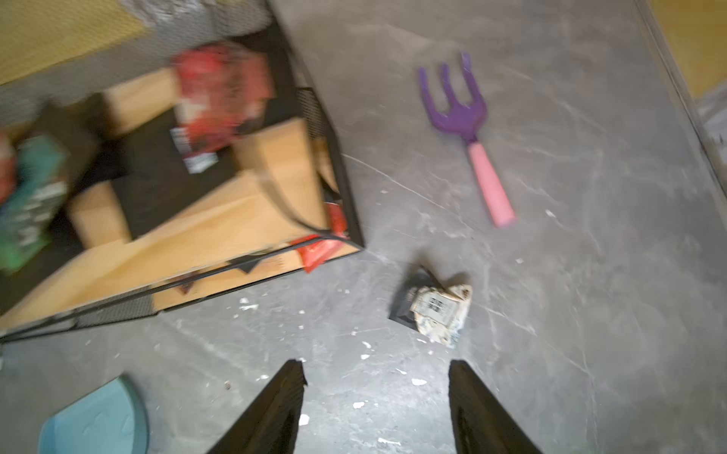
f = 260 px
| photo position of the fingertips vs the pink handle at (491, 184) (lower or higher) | lower |
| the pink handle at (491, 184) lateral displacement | right 14.1 centimeters |
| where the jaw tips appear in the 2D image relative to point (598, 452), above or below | above |
